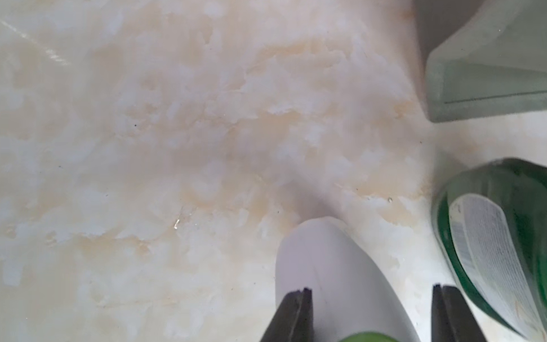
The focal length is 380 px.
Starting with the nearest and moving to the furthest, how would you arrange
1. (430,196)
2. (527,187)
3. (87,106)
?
(527,187) < (430,196) < (87,106)

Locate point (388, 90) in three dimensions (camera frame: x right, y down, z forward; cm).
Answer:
(8.6, -5.6, 26.8)

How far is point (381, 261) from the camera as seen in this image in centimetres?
26.3

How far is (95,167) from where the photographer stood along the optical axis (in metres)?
0.309

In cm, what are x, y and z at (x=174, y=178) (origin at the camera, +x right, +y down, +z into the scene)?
(-6.6, 0.2, 29.7)

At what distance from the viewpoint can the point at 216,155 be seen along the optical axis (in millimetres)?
292

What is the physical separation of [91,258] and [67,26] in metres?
0.163

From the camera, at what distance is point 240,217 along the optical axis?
0.936 ft

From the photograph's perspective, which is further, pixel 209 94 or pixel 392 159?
pixel 209 94

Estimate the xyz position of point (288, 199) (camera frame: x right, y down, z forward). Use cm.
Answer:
(1.3, 1.7, 27.9)

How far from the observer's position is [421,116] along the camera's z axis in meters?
0.262

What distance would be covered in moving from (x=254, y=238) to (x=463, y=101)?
6.91 inches

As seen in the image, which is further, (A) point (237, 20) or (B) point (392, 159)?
(A) point (237, 20)

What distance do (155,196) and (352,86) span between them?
0.517 ft

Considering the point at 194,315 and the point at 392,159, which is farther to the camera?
the point at 194,315

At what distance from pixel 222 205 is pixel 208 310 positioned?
63mm

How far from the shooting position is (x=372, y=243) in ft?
0.870

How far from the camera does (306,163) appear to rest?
0.911 feet

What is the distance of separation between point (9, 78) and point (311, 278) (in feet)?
0.970

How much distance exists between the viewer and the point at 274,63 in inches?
11.30

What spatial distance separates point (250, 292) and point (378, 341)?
196 millimetres

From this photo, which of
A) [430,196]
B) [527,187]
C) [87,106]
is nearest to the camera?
[527,187]

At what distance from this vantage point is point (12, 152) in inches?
12.66
